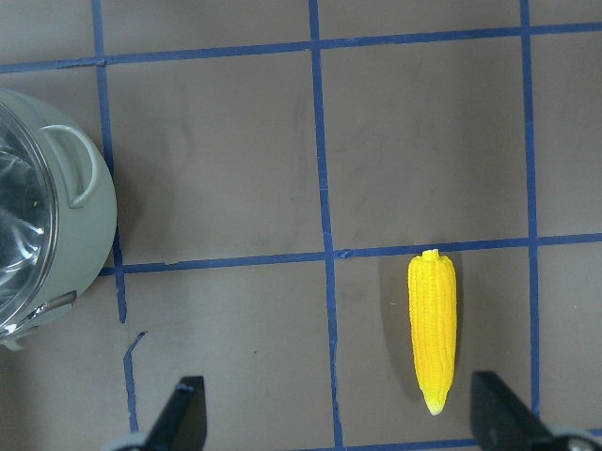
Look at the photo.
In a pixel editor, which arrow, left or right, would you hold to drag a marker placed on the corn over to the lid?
left
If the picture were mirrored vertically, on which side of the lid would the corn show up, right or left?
right
